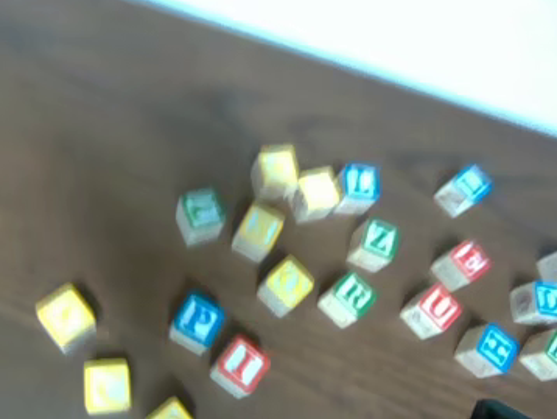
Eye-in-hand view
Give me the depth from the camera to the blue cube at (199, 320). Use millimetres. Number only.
374
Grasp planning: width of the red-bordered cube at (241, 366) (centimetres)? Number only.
3.2
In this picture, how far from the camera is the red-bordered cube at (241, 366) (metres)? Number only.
0.367
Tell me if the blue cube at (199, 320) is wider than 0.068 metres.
no
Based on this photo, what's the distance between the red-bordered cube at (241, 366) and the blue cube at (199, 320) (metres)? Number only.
0.046
